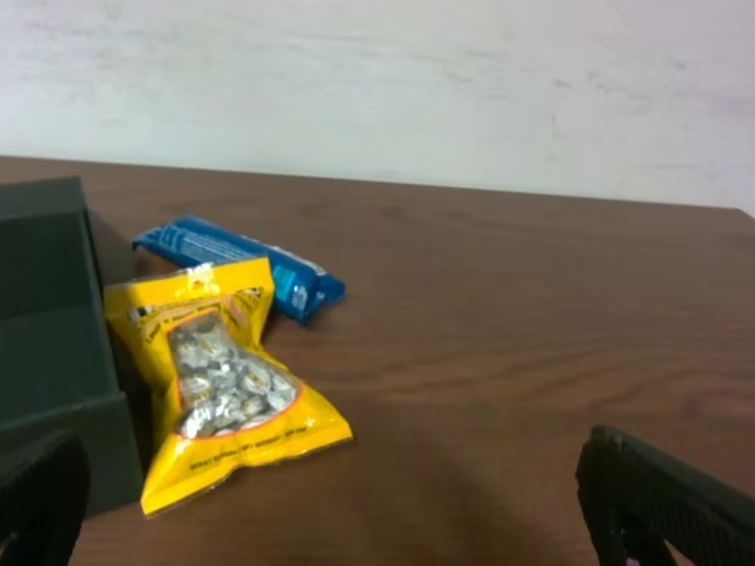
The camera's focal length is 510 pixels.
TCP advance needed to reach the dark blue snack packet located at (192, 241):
310 millimetres.
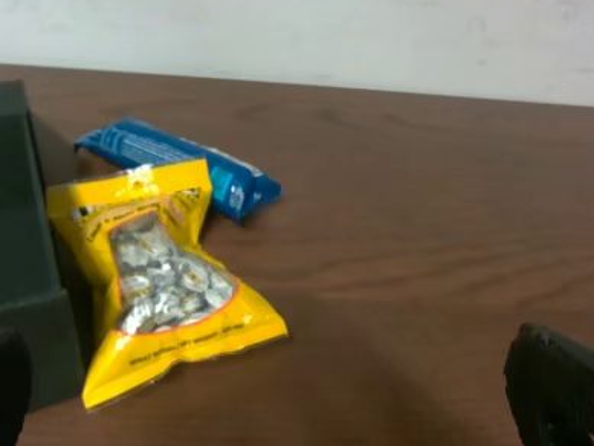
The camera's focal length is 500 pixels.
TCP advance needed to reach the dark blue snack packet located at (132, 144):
309 millimetres.
